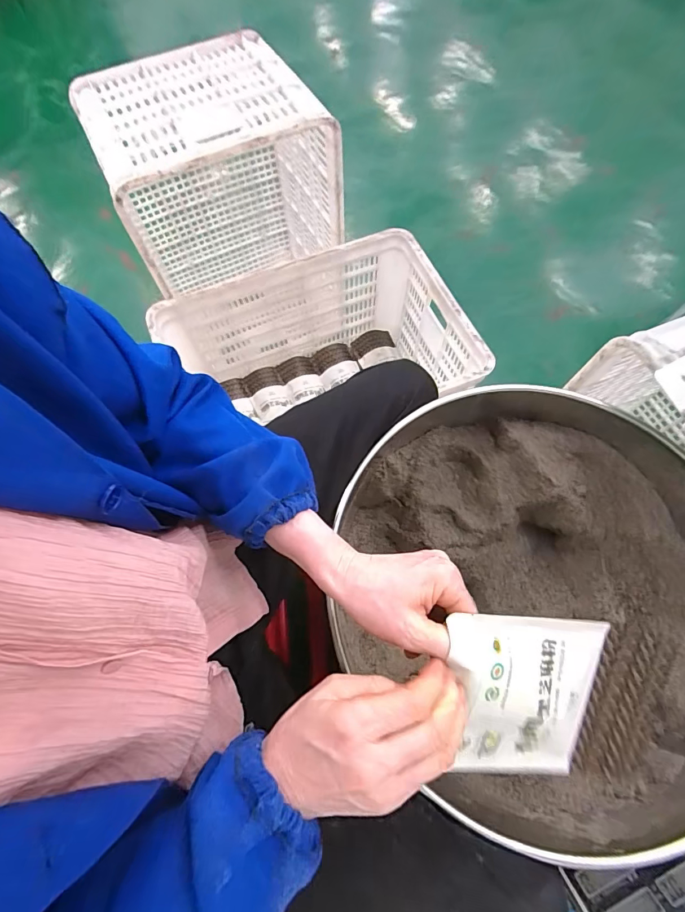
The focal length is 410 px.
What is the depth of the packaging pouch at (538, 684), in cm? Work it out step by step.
Edges: (446, 629), (609, 629)
Actual size: about 13.0 cm
Apparent size = 609 - 446 = 163 px
Depth = focal length * actual size / apparent size = 410 * 13.0 / 163 = 32.7 cm
